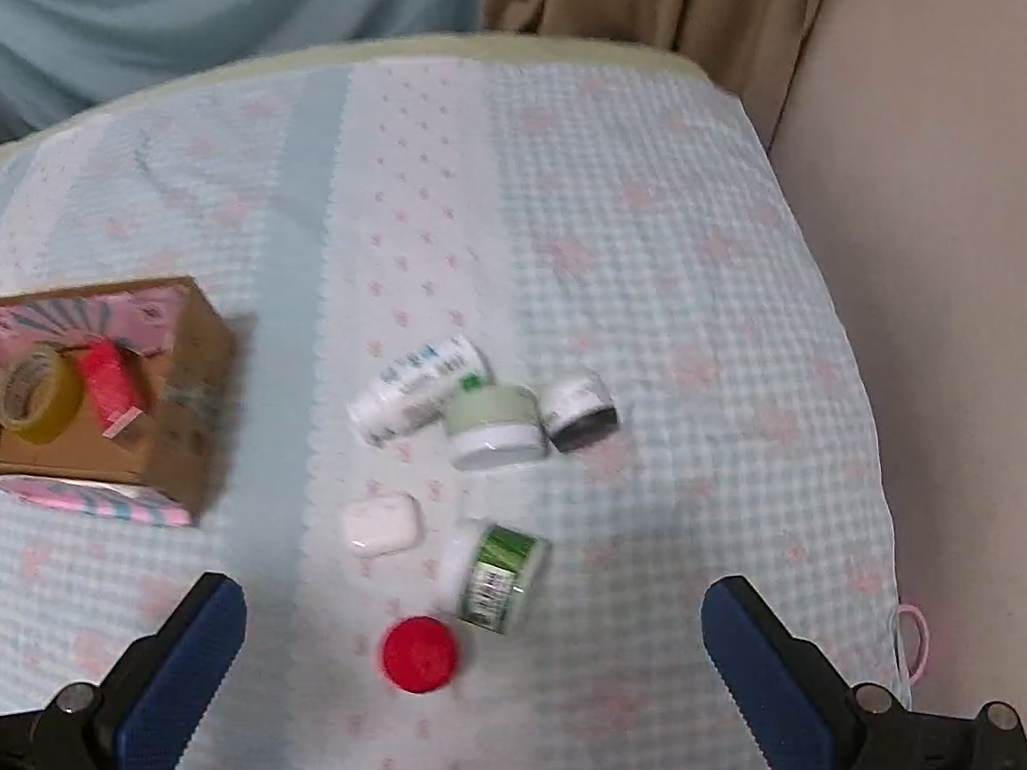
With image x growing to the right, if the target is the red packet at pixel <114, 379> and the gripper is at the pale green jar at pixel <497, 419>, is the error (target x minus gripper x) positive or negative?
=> negative
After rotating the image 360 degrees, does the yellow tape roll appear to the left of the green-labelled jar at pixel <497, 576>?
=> yes
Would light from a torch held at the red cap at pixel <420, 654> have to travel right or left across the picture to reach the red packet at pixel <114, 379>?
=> left
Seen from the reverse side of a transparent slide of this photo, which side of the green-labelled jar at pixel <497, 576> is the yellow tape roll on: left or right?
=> right
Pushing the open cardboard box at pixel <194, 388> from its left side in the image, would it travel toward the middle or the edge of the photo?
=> the middle
